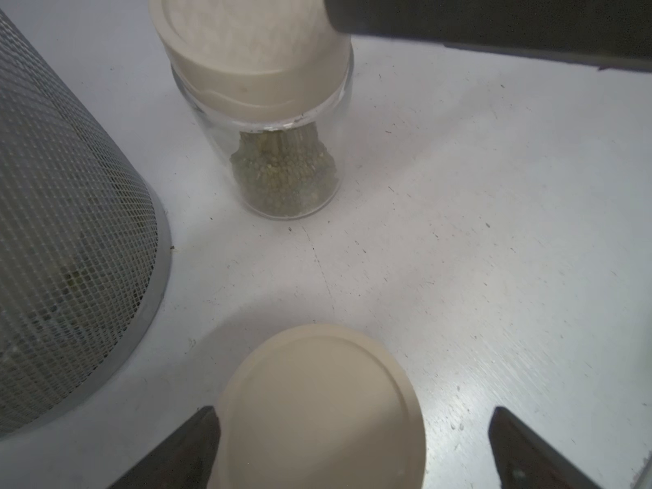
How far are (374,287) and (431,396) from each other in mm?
74

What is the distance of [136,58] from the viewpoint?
0.260 metres

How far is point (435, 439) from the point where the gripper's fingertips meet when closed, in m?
0.112

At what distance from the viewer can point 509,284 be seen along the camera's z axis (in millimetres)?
199

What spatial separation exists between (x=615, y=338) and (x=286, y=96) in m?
0.268

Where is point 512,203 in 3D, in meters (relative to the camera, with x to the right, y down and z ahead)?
(0.153, -0.031, 0.221)

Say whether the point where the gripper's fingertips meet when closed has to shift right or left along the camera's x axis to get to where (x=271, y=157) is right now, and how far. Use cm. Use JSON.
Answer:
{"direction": "left", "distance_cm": 3.1}

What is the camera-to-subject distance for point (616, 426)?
170mm

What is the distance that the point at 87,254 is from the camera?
129mm

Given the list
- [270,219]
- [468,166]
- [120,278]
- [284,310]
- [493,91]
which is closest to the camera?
[120,278]

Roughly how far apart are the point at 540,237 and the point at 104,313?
297 millimetres

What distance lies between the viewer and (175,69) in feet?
0.386

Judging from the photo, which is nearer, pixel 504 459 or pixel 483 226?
pixel 504 459

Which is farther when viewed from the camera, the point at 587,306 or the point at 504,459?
the point at 587,306

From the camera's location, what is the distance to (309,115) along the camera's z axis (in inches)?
4.98

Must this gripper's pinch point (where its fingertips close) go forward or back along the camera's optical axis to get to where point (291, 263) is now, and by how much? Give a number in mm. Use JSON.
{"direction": "forward", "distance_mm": 103}

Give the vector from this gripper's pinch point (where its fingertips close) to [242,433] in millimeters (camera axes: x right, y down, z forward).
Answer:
(-34, 10, 5)

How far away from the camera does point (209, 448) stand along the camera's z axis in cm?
8.5

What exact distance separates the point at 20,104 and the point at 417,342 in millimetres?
220

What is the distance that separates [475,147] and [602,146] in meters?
0.124

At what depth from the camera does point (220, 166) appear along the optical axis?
8.66 inches

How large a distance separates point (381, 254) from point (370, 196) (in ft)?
0.150

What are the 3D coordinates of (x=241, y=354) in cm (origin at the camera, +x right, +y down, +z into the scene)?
(-5.3, 6.7, 17.4)

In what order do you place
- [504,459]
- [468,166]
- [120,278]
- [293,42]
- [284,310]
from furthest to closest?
[468,166] > [284,310] > [120,278] > [293,42] > [504,459]

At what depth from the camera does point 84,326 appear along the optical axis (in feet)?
0.445

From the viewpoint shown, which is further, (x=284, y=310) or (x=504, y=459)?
(x=284, y=310)

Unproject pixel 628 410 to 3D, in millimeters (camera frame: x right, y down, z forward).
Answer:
(207, 106, 174)
